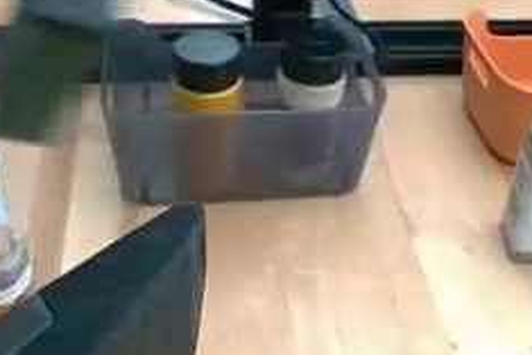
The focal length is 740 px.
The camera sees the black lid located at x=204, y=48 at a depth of 49 cm.
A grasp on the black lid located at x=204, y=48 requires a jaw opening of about 4 cm.
